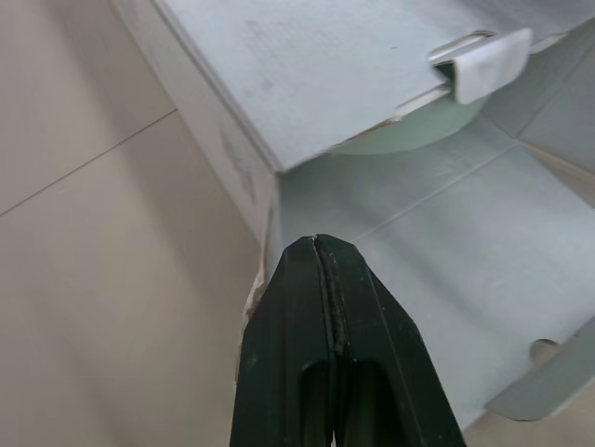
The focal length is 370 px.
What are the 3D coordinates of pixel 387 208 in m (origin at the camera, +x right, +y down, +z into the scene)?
(0.046, -0.008, 0.187)

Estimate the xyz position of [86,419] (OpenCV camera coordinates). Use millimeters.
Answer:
(-88, 82, 151)

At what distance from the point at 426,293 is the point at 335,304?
0.118m

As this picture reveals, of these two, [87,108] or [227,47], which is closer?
[227,47]

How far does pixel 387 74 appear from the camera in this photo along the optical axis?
105 mm

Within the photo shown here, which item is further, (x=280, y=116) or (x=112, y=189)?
(x=112, y=189)

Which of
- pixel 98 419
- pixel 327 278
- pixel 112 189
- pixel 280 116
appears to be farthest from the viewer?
pixel 112 189

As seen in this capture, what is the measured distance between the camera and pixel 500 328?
16.7 centimetres

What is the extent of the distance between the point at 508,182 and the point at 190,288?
0.174 meters

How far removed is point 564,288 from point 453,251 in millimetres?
55

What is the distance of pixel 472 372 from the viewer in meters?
0.159

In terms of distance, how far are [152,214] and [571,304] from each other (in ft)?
0.695

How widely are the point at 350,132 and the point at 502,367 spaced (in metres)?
0.135

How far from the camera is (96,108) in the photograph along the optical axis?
216 mm

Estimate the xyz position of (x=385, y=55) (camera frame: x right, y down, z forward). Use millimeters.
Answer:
(26, -50, 108)

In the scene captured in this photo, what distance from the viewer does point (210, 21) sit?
114 mm

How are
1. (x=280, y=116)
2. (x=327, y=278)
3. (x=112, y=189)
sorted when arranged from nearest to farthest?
(x=327, y=278) → (x=280, y=116) → (x=112, y=189)

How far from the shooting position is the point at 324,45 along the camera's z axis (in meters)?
0.109

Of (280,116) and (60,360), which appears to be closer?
(280,116)

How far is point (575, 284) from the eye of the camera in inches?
6.86

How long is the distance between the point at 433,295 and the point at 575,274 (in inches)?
2.87

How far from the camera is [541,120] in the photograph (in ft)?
0.646

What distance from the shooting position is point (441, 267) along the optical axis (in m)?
0.175
